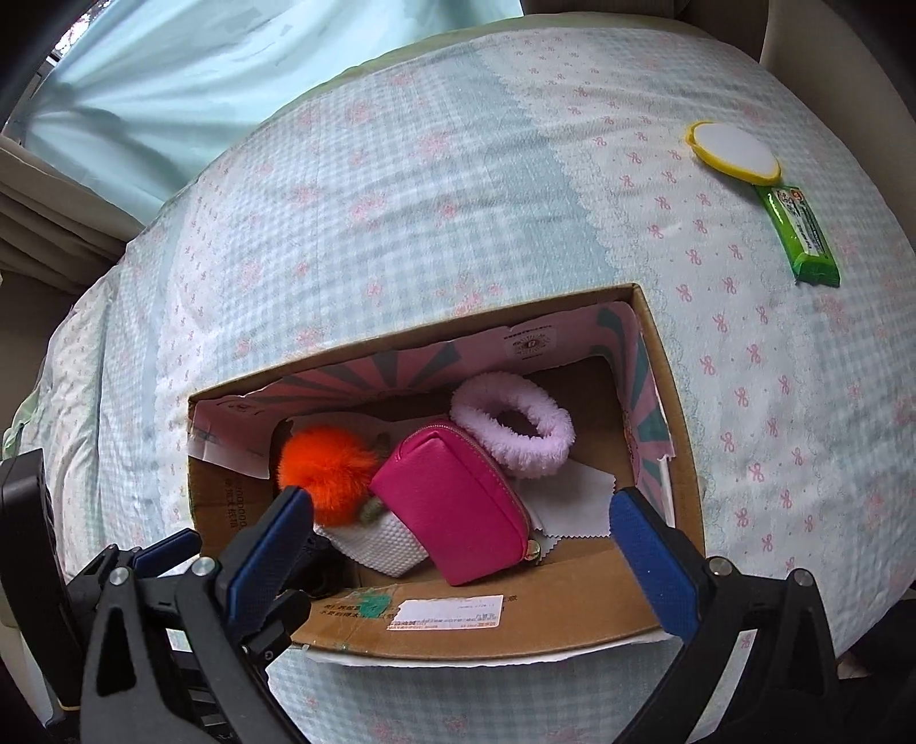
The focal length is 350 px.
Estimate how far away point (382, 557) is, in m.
0.24
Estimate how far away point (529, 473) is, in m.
0.21
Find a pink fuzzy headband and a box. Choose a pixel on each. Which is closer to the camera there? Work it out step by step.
Pink fuzzy headband: pixel (491, 394), depth ≈ 21.5 cm
Box: pixel (583, 597), depth ≈ 16.2 cm
Depths: 16.2 < 21.5
Closer: box
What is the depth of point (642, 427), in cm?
18.2
